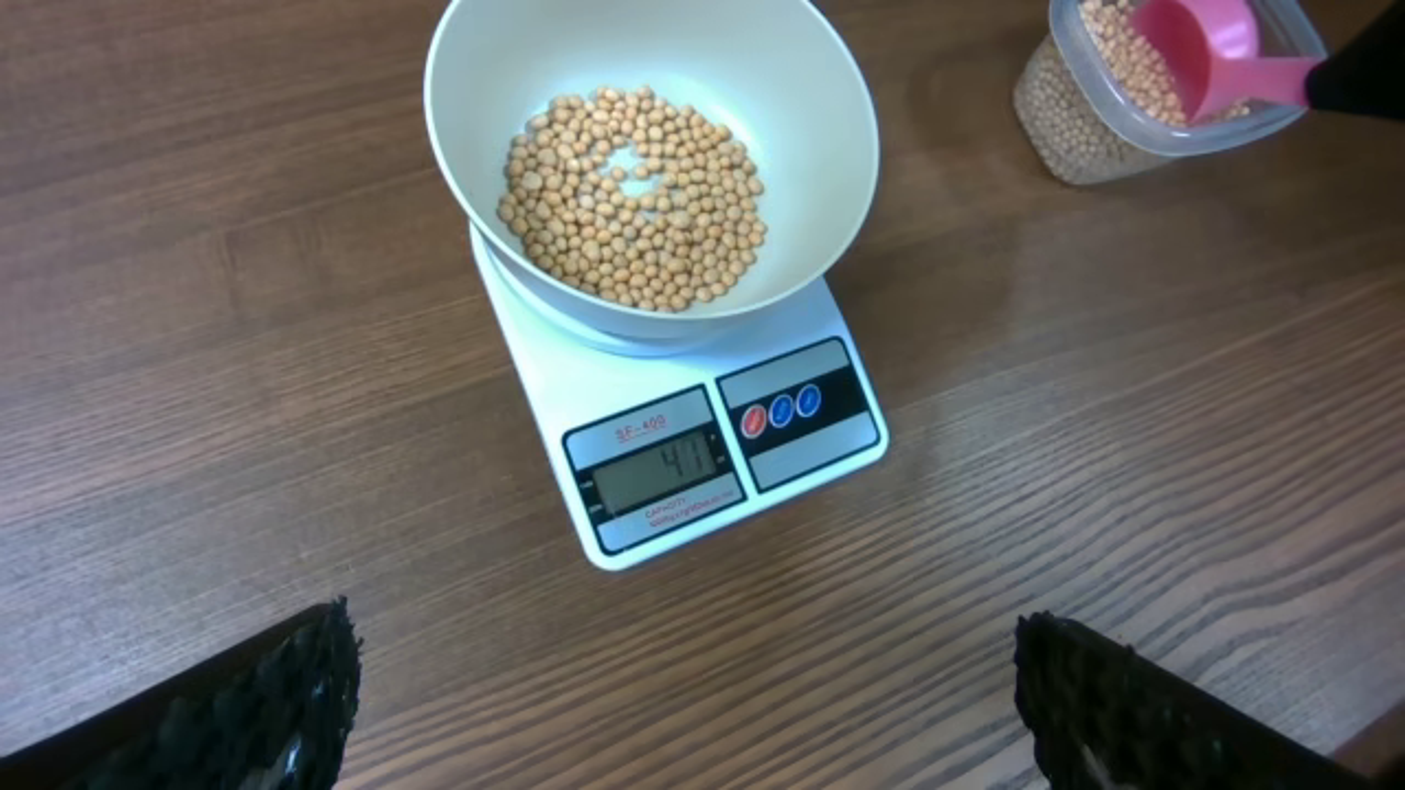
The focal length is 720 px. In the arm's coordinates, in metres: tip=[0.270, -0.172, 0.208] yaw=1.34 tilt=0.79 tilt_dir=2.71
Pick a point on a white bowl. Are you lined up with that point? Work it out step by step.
White bowl: at (743, 58)
Spot straight below the gripper: (601, 630)
Error right in the picture ≈ 0.046 m
Error up in the picture ≈ 0.243 m
Picture right, in the arm's axes = (cos(yaw), sin(yaw)) = (cos(1.34), sin(1.34)) = (0.229, 0.973)
Picture up, in the arm's axes = (-sin(yaw), cos(yaw)) = (-0.973, 0.229)
Move = error right * picture right + error up * picture up = 0.046 * (0.229, 0.973) + 0.243 * (-0.973, 0.229) = (-0.226, 0.100) m
Goal = tip + move = (0.270, -0.172) + (-0.226, 0.100) = (0.044, -0.072) m
Length of the move = sqrt((-0.226)^2 + 0.100^2) = 0.247 m
Lined up (within 0.02 m)? 0.247 >= 0.02, so no
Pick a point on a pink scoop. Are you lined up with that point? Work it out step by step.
Pink scoop: at (1221, 42)
Spot straight below the gripper: (601, 630)
Error right in the picture ≈ 0.286 m
Error up in the picture ≈ 0.279 m
Picture right, in the arm's axes = (cos(yaw), sin(yaw)) = (cos(1.34), sin(1.34)) = (0.229, 0.973)
Picture up, in the arm's axes = (-sin(yaw), cos(yaw)) = (-0.973, 0.229)
Move = error right * picture right + error up * picture up = 0.286 * (0.229, 0.973) + 0.279 * (-0.973, 0.229) = (-0.206, 0.342) m
Goal = tip + move = (0.270, -0.172) + (-0.206, 0.342) = (0.064, 0.170) m
Length of the move = sqrt((-0.206)^2 + 0.342^2) = 0.399 m
Lined up (within 0.02 m)? 0.399 >= 0.02, so no
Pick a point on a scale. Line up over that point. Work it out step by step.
Scale: at (699, 426)
Spot straight below the gripper: (601, 630)
Error right in the picture ≈ 0.037 m
Error up in the picture ≈ 0.087 m
Picture right, in the arm's axes = (cos(yaw), sin(yaw)) = (cos(1.34), sin(1.34)) = (0.229, 0.973)
Picture up, in the arm's axes = (-sin(yaw), cos(yaw)) = (-0.973, 0.229)
Move = error right * picture right + error up * picture up = 0.037 * (0.229, 0.973) + 0.087 * (-0.973, 0.229) = (-0.076, 0.056) m
Goal = tip + move = (0.270, -0.172) + (-0.076, 0.056) = (0.194, -0.116) m
Length of the move = sqrt((-0.076)^2 + 0.056^2) = 0.094 m
Lined up to begin with (within 0.02 m)? 0.094 >= 0.02, so no
